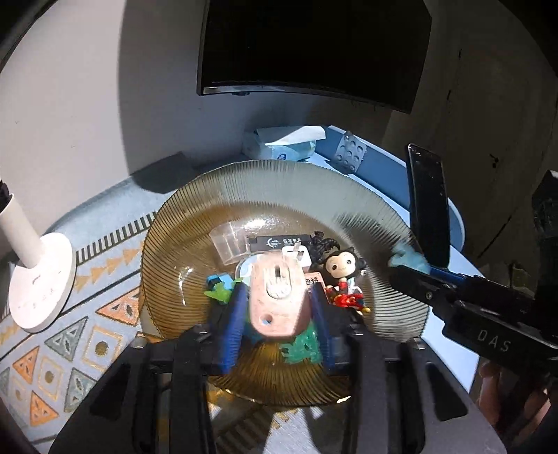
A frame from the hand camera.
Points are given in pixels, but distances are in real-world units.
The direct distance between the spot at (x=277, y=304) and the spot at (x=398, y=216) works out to 19 centimetres.
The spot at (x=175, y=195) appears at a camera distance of 20 centimetres.
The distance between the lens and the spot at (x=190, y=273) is 20 centimetres.
